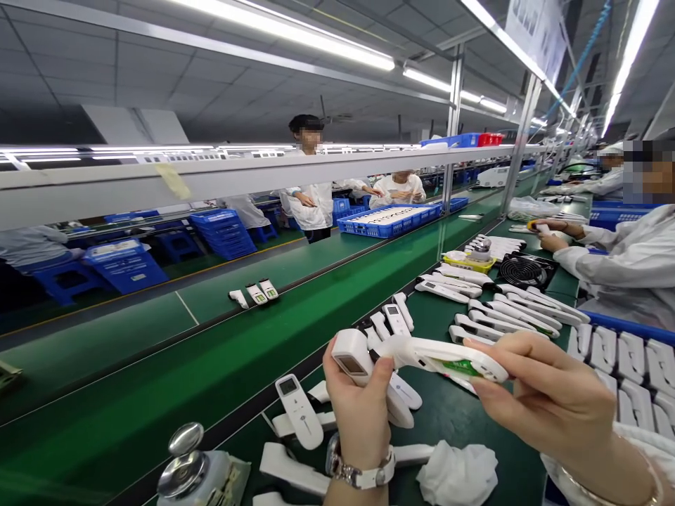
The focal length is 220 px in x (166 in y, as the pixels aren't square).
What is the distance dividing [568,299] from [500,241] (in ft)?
1.386

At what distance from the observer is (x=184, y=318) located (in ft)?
2.388

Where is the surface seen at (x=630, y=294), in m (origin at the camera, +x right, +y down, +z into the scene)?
(0.880, 0.166, 0.591)

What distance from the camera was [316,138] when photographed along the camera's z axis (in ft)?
5.183

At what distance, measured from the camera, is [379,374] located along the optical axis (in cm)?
21.4

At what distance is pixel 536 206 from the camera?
3.663 feet

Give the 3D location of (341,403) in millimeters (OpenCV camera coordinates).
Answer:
(5, 196, 213)

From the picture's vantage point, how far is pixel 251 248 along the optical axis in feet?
10.384

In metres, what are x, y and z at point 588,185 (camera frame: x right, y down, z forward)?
(2.053, -0.729, 1.653)

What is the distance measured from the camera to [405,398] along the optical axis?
35.0 cm

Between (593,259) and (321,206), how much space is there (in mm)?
1636

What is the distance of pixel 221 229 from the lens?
9.764 ft

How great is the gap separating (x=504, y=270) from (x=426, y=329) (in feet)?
1.193

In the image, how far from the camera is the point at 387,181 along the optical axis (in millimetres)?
1640

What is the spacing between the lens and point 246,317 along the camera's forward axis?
679 millimetres
